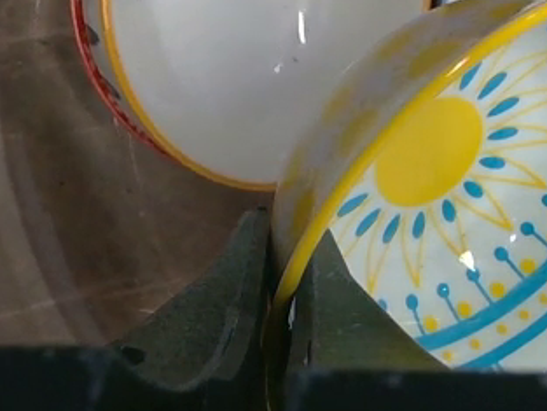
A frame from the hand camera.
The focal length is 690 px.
The distance from the camera to the point at (514, 240) exceeds that to the point at (133, 336) by 10.0 centimetres.
Along the camera's viewing axis, the point at (463, 305) is 18.5 centimetres out.
In this image, the depth of the point at (416, 65) is roughly 10.8 centimetres.
